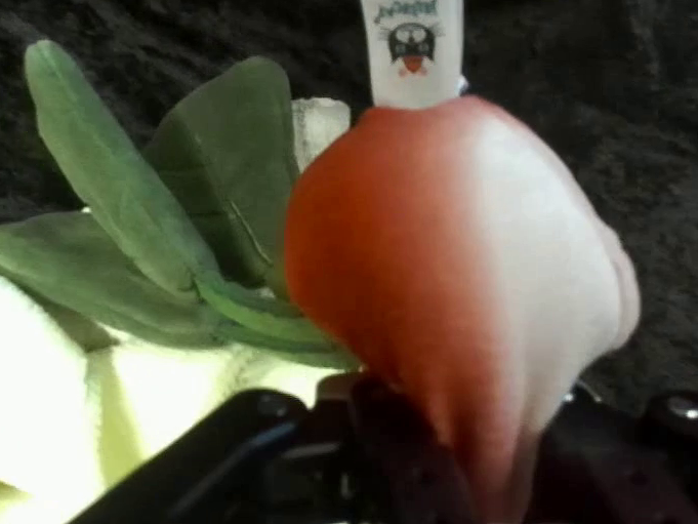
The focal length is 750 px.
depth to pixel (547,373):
126 mm
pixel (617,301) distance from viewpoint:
132 mm
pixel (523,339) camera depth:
124 mm
